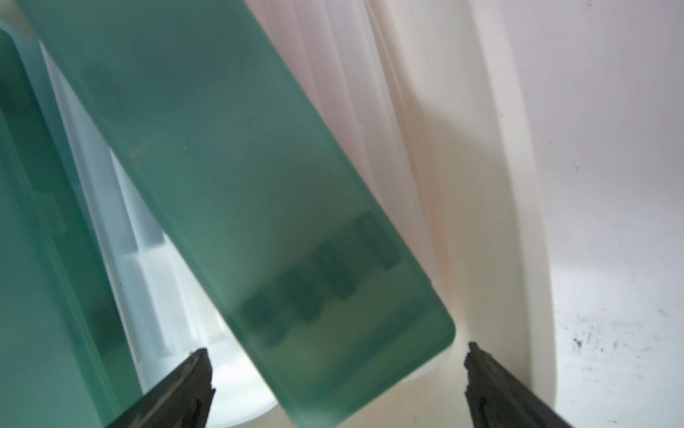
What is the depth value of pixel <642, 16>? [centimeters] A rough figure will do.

15

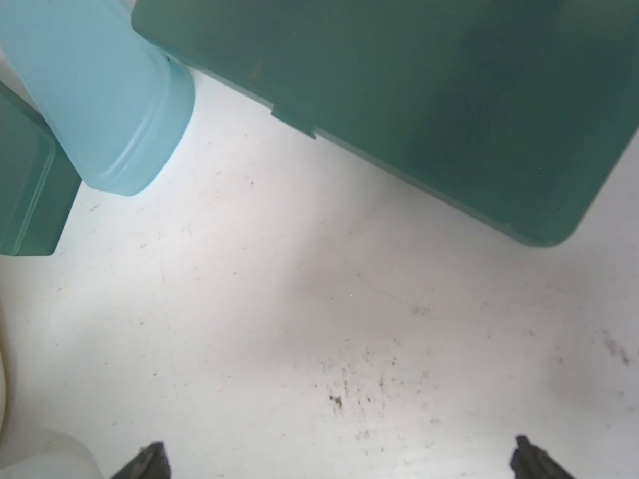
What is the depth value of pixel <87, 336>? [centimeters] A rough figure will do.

20

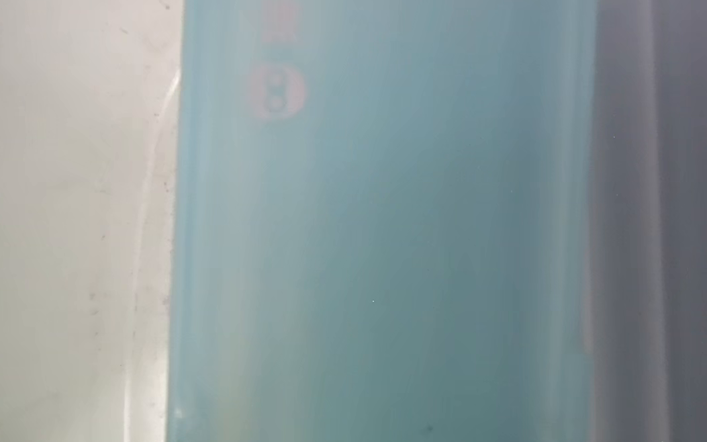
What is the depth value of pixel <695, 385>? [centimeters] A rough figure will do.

11

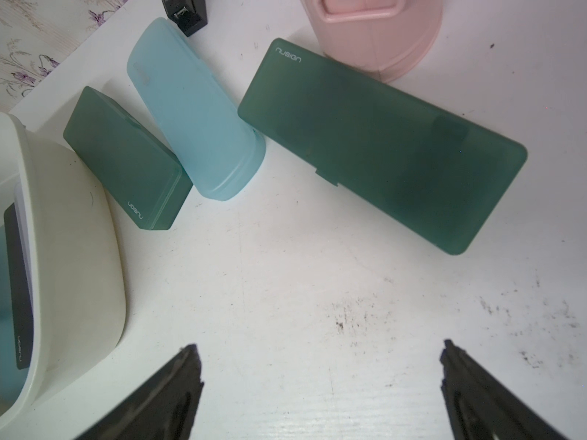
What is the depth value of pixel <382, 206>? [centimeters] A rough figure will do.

15

